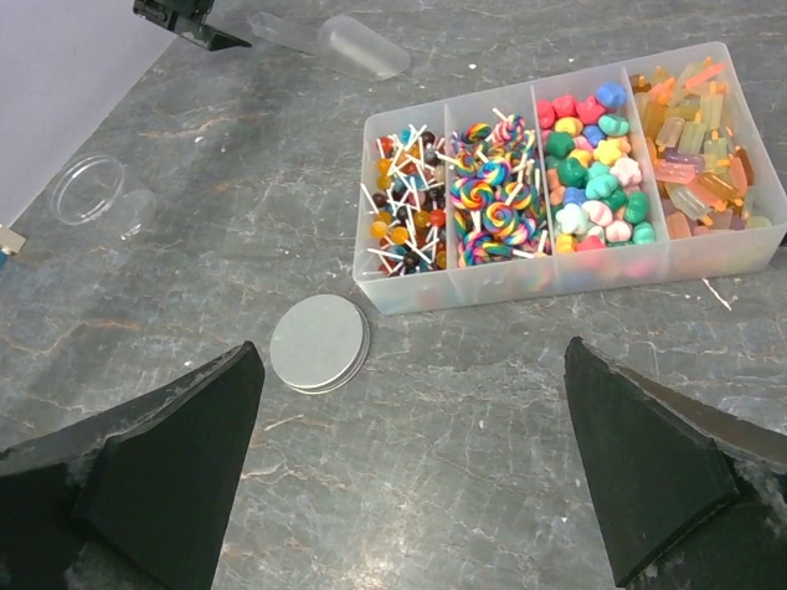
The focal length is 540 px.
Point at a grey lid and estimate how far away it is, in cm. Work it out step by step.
Position in the image: (319, 342)
Opposite edges: (283, 380), (356, 307)
Apparent size = √((356 - 283)² + (380 - 307)²) = 103 px
Actual size ≈ 8.1 cm
Depth = focal length × actual size / apparent size = 540 × 8.1 / 103 = 42.5 cm
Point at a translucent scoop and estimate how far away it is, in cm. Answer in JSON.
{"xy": [348, 46], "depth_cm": 61.9}
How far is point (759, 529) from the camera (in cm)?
6.6
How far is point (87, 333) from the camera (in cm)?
52.5
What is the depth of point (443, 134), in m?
0.47
